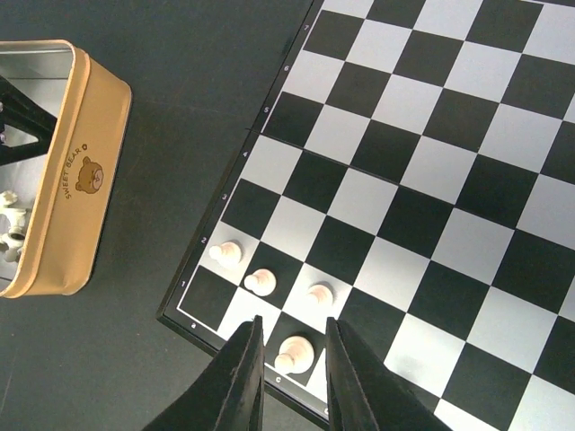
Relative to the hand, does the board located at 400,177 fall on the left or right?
right
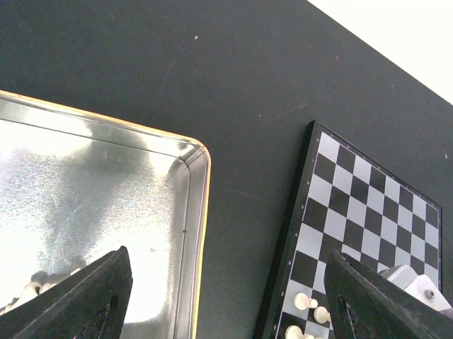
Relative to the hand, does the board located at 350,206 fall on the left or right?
right
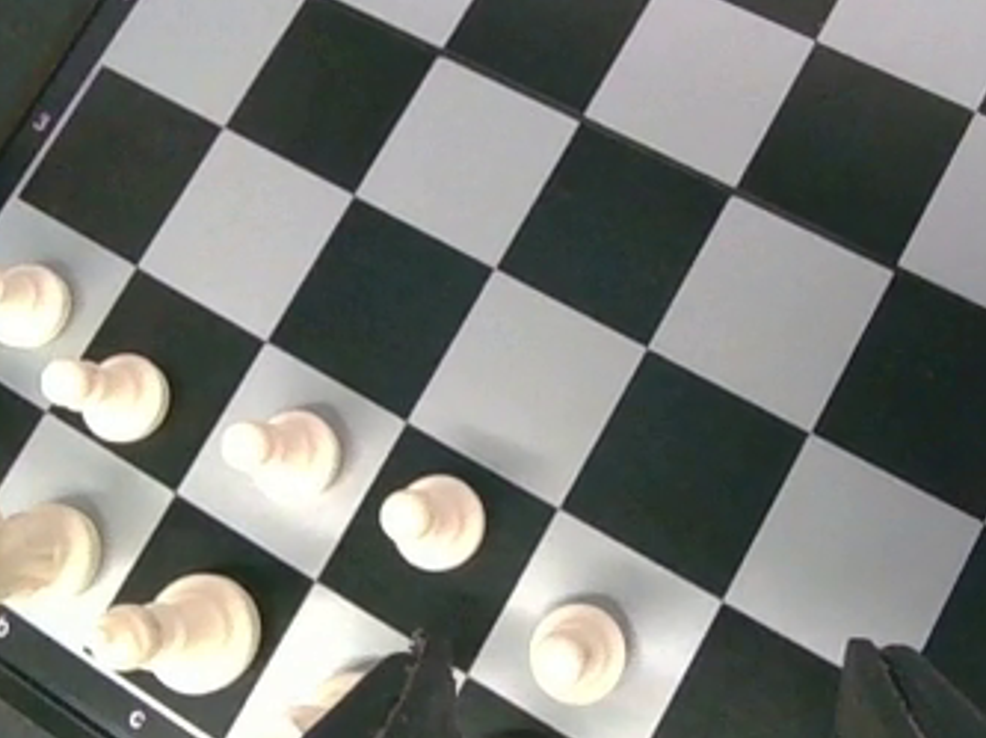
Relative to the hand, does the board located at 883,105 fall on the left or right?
right
